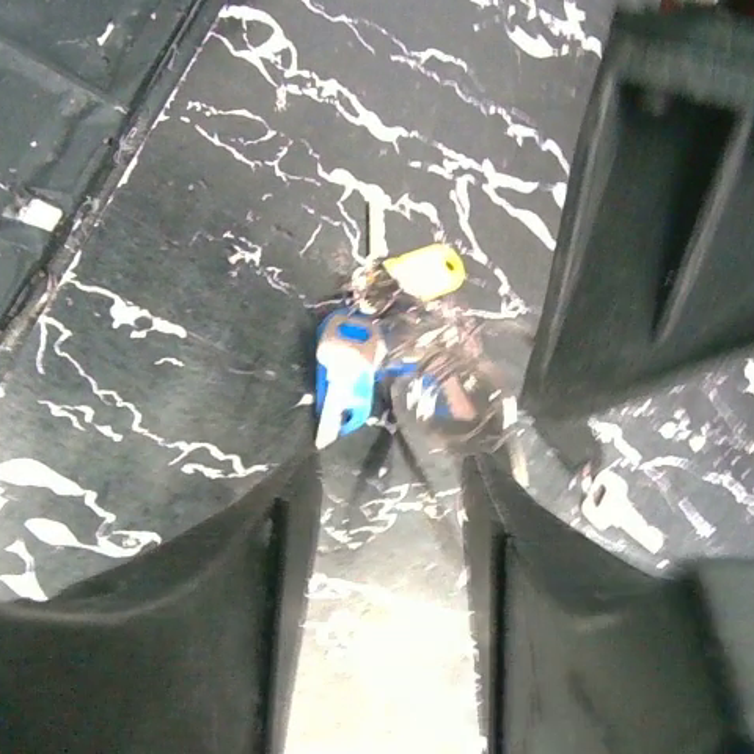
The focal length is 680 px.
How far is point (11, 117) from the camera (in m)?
0.24
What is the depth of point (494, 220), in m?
0.33
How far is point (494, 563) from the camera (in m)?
0.09
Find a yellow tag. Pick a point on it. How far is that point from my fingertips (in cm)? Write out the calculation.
Where the fingertips would meet: at (387, 465), depth ≈ 14.9 cm
Yellow tag: at (424, 270), depth ≈ 30.5 cm
Ahead = object depth - fingertip depth = 30.5 - 14.9 = 15.6 cm
Right of the fingertips ≈ 0.8 cm
Down from the fingertips ≈ -6.8 cm
Straight-line distance = sqrt(ahead^2 + right^2 + down^2) = sqrt(15.6^2 + 0.8^2 + (-6.8)^2) = 17.0 cm
